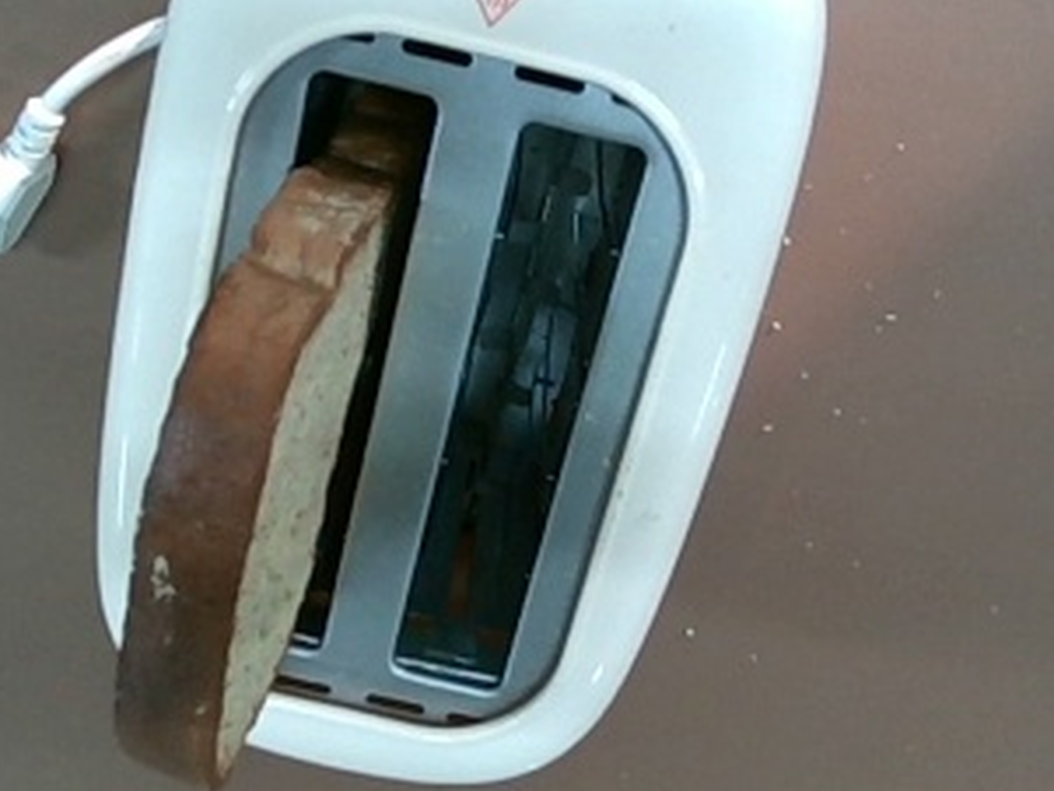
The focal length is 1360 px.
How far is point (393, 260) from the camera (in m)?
0.287
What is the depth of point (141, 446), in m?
0.286
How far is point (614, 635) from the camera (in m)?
0.299
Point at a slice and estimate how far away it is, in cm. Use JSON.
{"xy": [278, 355], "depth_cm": 21.4}
